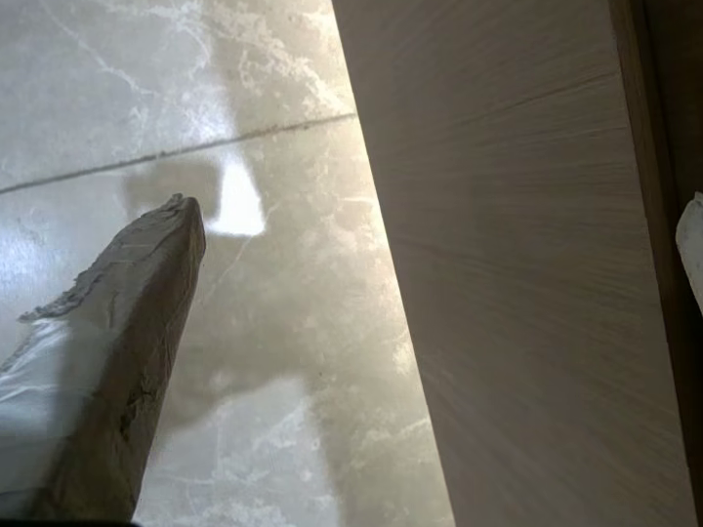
Prompt: Which one is closer up, the spot at pixel x=541, y=320 or the spot at pixel x=576, y=286?
Response: The spot at pixel x=576, y=286

Prompt: What distance is the spot at pixel x=8, y=78 from the camera at (centimetres)? Round it.
Response: Around 55cm

Prompt: Say how far the spot at pixel x=8, y=78 is from the spot at pixel x=541, y=320. Measure in centimetres. Round it.
Response: Around 53cm

Prompt: Which sits closer to the camera, the spot at pixel x=504, y=178 or the spot at pixel x=275, y=195, in this frame?
Response: The spot at pixel x=504, y=178

